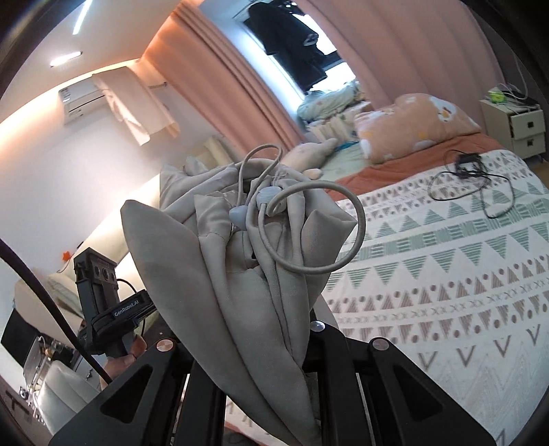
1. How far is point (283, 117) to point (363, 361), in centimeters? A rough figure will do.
189 cm
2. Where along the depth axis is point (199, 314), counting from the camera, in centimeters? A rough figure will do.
7 cm
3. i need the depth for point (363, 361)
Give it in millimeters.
66 mm
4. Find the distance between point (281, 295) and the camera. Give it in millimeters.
77 mm
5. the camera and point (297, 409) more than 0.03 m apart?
yep
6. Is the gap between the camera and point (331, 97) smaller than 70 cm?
nope
